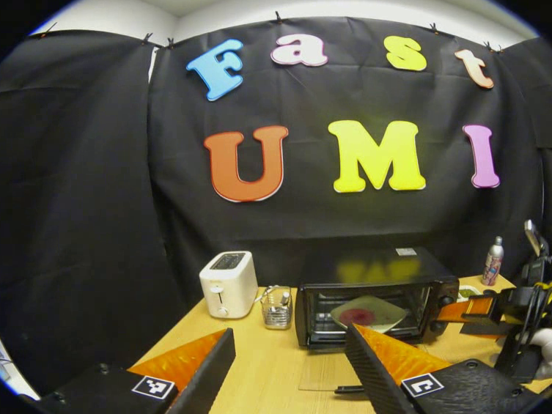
1. Estimate the true distance between the toaster @ (227, 283) and pixel (358, 212).
Around 478 millimeters, point to point.
2. What distance is there between pixel (188, 203) and pixel (257, 67)?
My estimate is 648 millimeters.
3. the depth at pixel (358, 212)?
I'd estimate 730 millimeters.
4. closer one? pixel (416, 316) / the toaster @ (227, 283)
The nearer one is pixel (416, 316).
5. Give me the range from the camera to pixel (188, 203).
It's about 808 millimeters away.
6. How far is pixel (257, 67) from where the picture was taken?
Pixel (257, 67) sits about 759 millimeters away.
7. How far does the camera sit from pixel (124, 186)?
About 659 millimeters.
